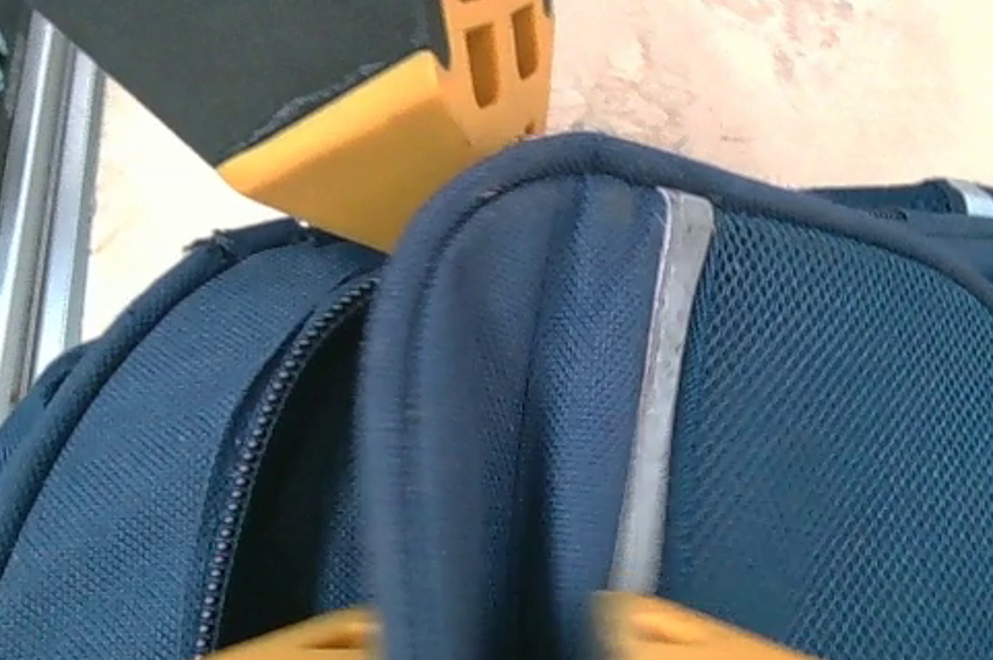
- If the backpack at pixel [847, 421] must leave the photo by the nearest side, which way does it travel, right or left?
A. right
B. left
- A. right
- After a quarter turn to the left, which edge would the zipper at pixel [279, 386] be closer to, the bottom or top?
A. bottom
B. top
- A. bottom
